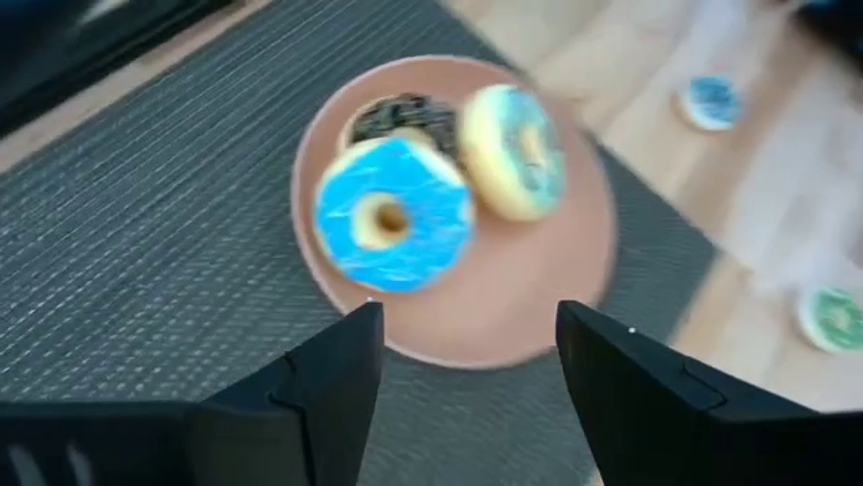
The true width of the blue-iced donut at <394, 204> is 77 mm.
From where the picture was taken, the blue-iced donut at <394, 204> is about 212 mm away.
